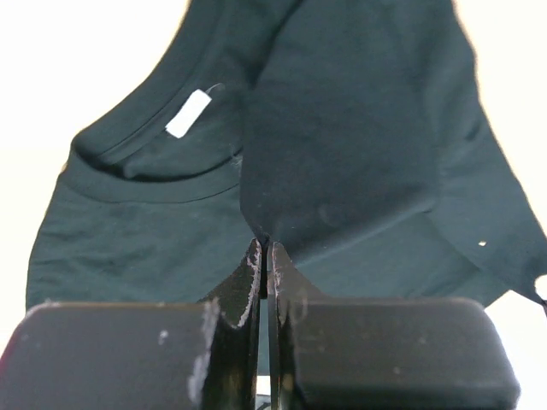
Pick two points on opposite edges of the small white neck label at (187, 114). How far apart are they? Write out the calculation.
Actual size ≈ 3.5 cm
Edge pixels: (172, 134), (205, 93)
Size in the image = √((205 − 172)² + (134 − 93)²) = 53 px
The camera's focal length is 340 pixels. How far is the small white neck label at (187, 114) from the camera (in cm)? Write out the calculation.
Depth = focal length × actual size / size in the image = 340 × 3.5 / 53 = 22.5 cm
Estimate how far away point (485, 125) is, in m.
0.337
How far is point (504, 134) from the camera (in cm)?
34.9
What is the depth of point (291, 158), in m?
0.251
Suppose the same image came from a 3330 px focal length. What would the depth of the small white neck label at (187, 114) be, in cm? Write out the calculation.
Depth = focal length × actual size / size in the image = 3330 × 3.5 / 53 = 219.9 cm
